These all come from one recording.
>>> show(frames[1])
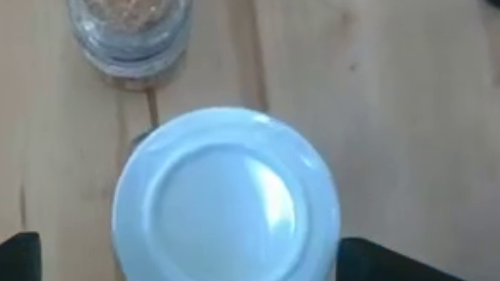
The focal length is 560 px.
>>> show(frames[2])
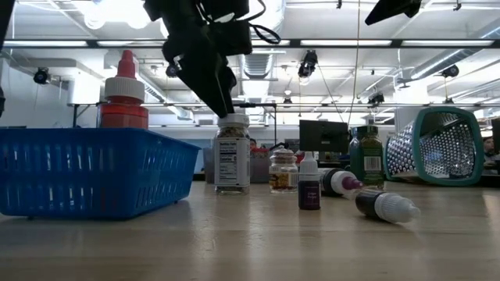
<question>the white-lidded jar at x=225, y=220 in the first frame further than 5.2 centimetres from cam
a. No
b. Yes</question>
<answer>b</answer>
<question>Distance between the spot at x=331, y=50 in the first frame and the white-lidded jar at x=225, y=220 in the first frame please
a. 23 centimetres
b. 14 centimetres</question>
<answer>b</answer>
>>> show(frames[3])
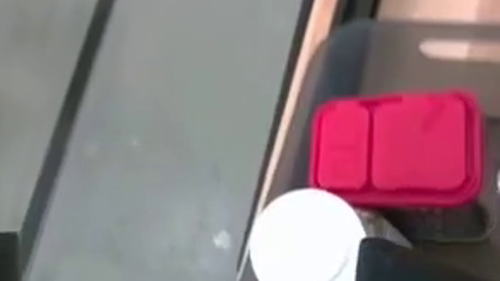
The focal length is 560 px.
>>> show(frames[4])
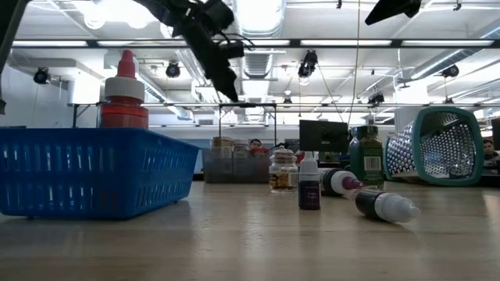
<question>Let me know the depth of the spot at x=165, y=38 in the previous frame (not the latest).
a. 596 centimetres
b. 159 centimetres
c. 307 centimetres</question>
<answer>b</answer>
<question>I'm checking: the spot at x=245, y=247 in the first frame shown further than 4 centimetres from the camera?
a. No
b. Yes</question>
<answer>b</answer>
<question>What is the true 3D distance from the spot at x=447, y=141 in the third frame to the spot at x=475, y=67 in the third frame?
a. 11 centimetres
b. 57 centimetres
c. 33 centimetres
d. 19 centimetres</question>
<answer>a</answer>
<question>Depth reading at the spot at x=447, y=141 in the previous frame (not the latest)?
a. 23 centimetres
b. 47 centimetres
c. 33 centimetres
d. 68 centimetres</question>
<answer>a</answer>
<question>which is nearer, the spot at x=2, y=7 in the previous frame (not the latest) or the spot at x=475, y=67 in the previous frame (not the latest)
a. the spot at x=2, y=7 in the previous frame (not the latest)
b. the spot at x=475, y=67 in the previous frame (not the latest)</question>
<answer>b</answer>
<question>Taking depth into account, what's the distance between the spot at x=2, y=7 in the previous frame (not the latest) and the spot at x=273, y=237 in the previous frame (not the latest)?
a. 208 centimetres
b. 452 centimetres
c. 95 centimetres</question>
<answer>a</answer>
